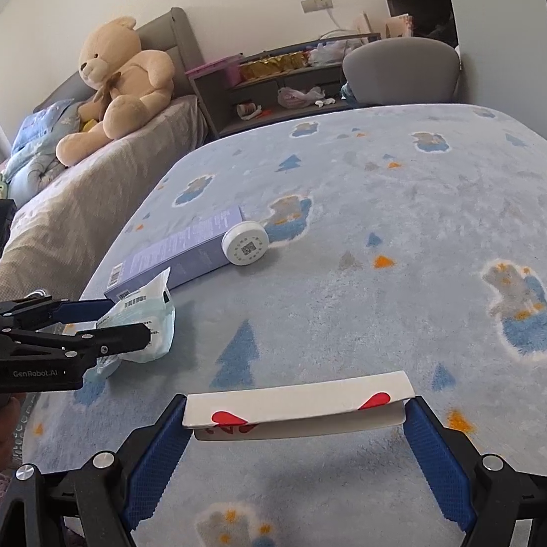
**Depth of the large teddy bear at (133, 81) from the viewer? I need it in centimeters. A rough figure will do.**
105 cm

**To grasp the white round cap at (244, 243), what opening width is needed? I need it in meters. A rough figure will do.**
0.04 m

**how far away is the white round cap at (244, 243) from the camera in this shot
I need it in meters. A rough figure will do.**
0.24 m

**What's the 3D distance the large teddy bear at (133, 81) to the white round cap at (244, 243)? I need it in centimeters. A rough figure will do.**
162 cm

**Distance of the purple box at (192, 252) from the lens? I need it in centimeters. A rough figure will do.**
25 cm

